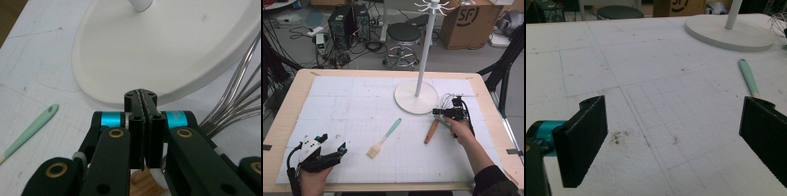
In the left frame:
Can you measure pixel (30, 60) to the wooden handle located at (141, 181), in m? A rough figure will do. 0.32m
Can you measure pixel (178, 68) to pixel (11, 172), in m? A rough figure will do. 0.23m
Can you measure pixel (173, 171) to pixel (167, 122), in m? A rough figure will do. 0.02m
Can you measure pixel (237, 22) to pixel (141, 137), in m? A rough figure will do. 0.10m
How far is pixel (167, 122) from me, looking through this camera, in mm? 79mm
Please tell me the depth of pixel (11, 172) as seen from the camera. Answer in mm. 215mm
